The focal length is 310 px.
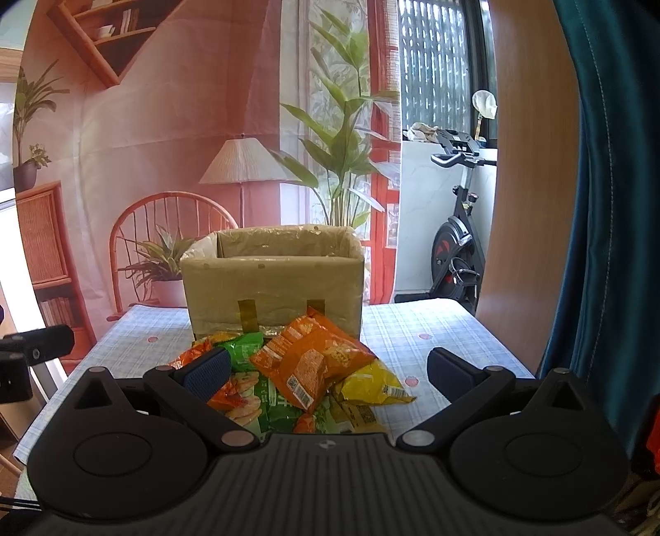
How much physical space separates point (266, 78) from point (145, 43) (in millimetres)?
376

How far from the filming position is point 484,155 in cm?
143.0

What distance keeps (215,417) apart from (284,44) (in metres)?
0.916

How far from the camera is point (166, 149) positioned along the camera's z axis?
681 millimetres

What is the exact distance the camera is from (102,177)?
0.637 metres

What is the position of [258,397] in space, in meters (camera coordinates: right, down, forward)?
(-0.085, 0.151, 0.350)

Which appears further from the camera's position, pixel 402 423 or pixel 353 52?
pixel 353 52

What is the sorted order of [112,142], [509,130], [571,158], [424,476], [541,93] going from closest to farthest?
[424,476], [571,158], [541,93], [509,130], [112,142]

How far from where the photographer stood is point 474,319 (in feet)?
2.307

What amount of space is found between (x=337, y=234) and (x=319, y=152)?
12.62 inches

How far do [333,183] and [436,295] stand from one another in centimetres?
115.8

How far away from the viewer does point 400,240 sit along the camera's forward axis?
6.257 ft

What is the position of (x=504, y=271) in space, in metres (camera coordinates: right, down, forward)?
(0.412, -0.009, 0.633)

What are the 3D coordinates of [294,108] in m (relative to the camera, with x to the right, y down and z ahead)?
(-0.090, -0.458, 0.755)

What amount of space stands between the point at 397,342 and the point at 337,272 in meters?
0.250

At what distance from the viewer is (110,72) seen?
0.536 metres

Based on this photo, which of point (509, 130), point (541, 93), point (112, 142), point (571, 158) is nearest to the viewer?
point (571, 158)

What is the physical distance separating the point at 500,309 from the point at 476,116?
1.649 meters

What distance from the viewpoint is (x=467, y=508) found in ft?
0.114

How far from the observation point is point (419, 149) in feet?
5.667

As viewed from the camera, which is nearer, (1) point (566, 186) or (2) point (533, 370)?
(1) point (566, 186)

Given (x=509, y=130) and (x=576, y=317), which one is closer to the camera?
(x=576, y=317)

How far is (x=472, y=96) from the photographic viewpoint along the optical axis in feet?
5.156
